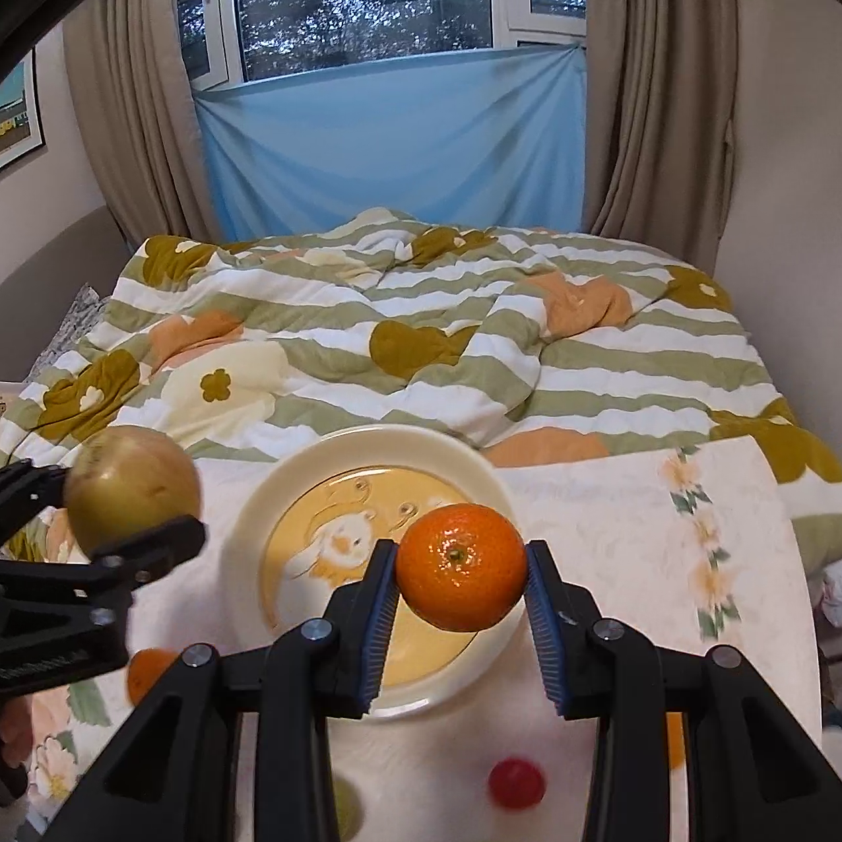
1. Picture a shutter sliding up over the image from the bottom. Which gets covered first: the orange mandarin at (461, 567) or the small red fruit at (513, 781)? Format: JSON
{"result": "the small red fruit"}
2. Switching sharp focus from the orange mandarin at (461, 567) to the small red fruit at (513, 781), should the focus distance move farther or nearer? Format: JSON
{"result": "farther"}
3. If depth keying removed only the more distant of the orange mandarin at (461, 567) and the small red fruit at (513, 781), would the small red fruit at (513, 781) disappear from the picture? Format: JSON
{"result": "yes"}
